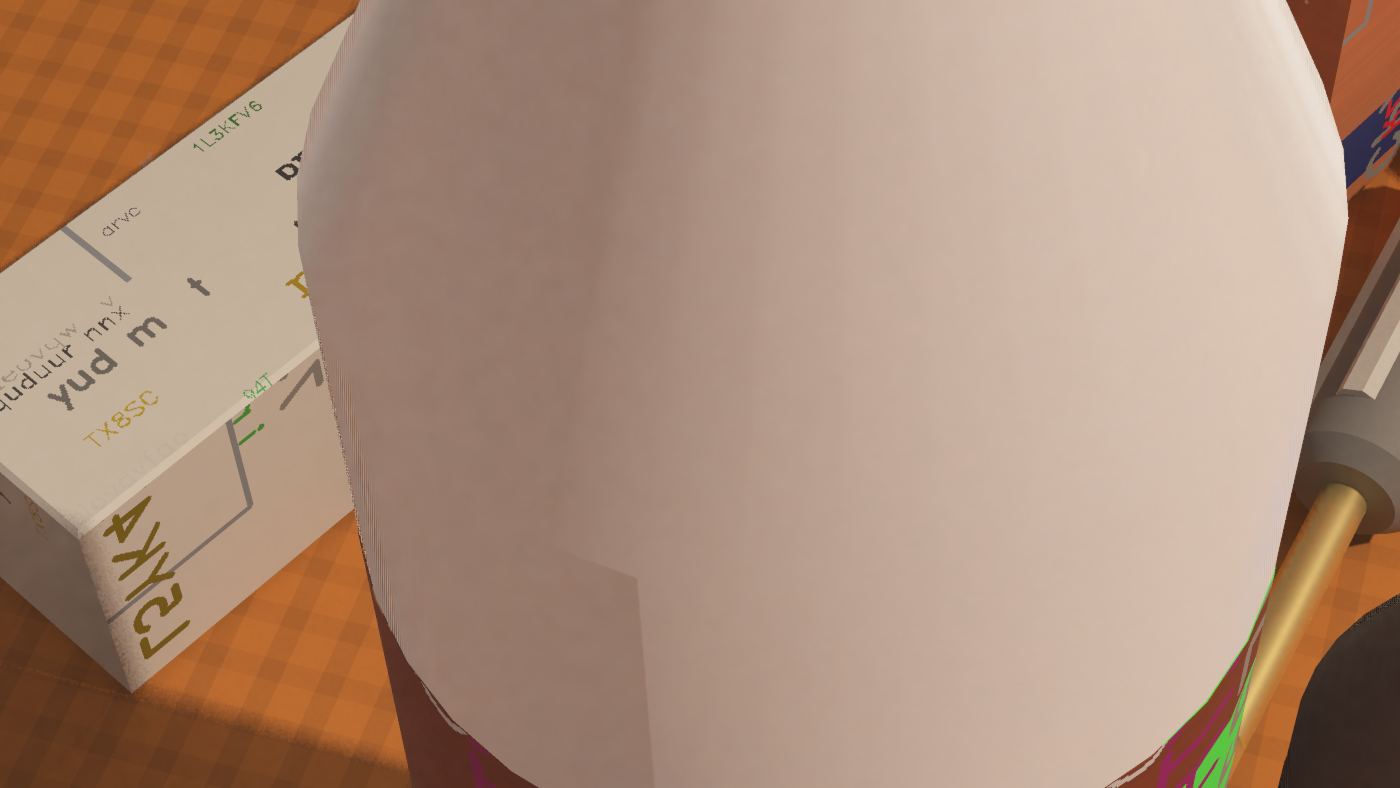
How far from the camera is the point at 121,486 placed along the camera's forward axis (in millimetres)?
381

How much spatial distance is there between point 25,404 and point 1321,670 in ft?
0.586

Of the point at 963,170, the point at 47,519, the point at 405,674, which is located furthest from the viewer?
the point at 47,519

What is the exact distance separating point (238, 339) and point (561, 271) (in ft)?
0.709

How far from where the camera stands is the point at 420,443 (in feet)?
0.655

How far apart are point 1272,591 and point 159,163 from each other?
0.539 feet

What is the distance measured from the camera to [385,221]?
197 millimetres

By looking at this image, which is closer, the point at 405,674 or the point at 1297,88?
the point at 1297,88

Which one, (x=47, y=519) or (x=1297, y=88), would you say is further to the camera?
(x=47, y=519)

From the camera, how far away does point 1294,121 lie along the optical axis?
201mm

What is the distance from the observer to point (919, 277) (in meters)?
0.181

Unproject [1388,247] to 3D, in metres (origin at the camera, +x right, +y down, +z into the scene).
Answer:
(0.100, -0.021, 0.431)

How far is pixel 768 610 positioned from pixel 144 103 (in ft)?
0.995

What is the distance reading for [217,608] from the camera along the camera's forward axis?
41.2 cm

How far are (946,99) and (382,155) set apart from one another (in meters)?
0.042

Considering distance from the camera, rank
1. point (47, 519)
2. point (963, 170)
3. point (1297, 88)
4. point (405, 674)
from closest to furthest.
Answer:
point (963, 170) < point (1297, 88) < point (405, 674) < point (47, 519)

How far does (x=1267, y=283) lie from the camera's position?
0.197 metres

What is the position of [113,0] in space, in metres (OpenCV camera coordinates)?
(-0.097, -0.065, 0.490)

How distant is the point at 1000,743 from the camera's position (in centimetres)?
21.1

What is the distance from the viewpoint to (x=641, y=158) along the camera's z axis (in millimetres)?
180

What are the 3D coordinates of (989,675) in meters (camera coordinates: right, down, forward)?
(0.020, 0.019, 0.203)

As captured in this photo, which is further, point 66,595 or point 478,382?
point 66,595
